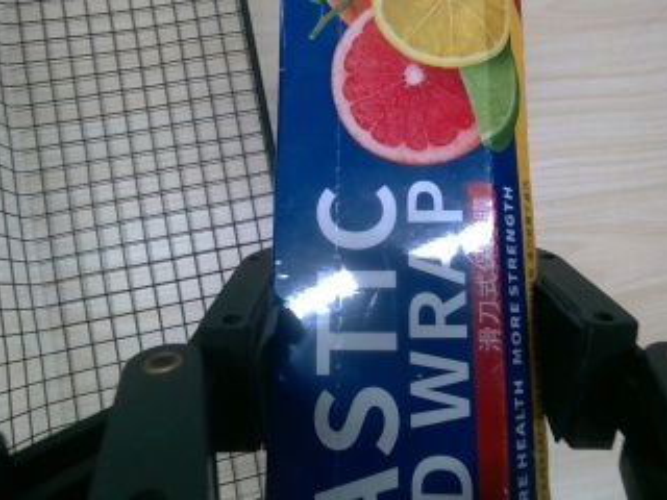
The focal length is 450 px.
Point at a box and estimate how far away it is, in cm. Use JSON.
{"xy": [407, 411], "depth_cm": 7.8}
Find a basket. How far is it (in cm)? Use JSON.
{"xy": [92, 134], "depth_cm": 26.3}
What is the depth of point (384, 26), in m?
0.091
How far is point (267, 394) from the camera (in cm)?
7.9
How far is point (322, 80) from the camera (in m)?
0.089
